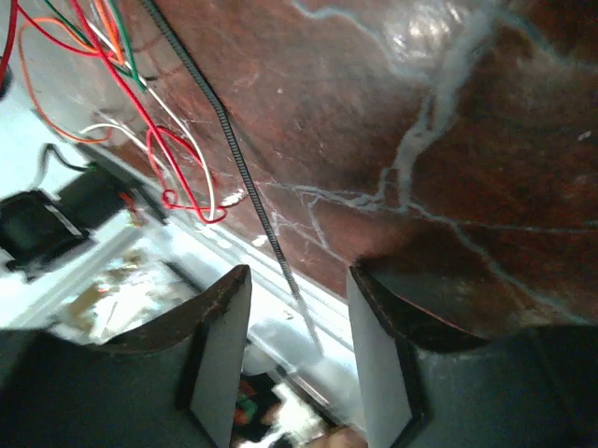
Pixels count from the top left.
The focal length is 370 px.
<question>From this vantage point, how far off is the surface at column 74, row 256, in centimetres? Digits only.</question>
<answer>41</answer>
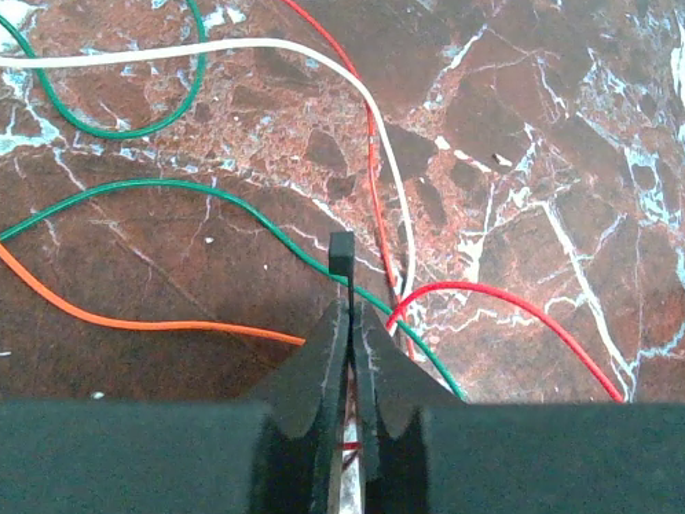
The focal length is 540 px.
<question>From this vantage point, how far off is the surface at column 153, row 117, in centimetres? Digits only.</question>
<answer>16</answer>
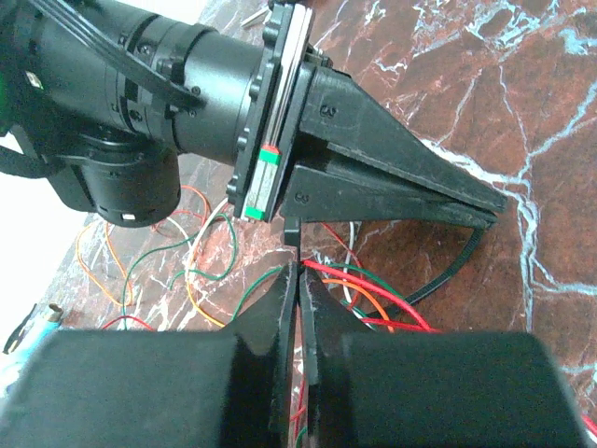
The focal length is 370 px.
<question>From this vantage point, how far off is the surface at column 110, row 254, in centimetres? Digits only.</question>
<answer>44</answer>
